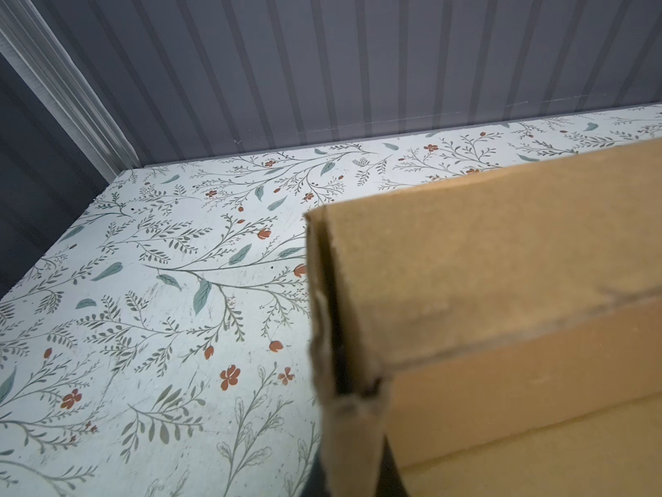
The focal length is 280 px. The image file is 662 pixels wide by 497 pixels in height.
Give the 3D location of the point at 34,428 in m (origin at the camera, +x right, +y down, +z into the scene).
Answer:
(-0.221, 0.126, 0.227)

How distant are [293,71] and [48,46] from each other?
32.8 centimetres

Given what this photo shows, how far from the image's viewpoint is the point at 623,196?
5.9 cm

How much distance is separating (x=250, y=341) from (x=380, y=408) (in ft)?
0.657

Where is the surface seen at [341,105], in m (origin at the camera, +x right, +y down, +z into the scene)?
(0.019, -0.212, 0.445)

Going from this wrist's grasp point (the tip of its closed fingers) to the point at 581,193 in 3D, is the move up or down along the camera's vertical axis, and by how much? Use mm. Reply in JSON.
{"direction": "up", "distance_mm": 63}

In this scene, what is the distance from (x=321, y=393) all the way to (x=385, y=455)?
22 millimetres

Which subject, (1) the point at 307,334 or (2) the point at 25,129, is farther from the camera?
(2) the point at 25,129

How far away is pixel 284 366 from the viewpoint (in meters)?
0.221

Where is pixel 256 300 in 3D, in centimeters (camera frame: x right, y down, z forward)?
(-6.9, 4.6, 26.7)

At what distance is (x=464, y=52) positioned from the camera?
38.1 centimetres

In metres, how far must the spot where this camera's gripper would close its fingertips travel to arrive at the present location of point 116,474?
0.199

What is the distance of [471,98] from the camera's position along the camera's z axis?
421mm

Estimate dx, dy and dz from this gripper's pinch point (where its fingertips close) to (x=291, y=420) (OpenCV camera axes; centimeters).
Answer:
(-3.3, 6.0, 10.1)

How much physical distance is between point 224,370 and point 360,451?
19.6 cm

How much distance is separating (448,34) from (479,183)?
410 millimetres

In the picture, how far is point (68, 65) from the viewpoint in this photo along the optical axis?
1.409 feet

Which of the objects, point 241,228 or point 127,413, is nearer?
point 127,413

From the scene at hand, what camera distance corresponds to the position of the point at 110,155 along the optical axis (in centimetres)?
50.1

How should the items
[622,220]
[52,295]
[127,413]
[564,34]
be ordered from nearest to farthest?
[622,220]
[127,413]
[52,295]
[564,34]

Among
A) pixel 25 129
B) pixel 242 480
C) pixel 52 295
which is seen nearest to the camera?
pixel 242 480

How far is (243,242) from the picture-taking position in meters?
0.323

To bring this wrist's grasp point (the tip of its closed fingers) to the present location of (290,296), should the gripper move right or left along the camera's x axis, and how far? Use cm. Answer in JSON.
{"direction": "left", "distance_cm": 4.3}

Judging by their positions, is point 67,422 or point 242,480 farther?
point 67,422

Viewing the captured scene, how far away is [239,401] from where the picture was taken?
0.210 metres

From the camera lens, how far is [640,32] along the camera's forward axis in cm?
34.6

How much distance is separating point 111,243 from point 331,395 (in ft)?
1.323
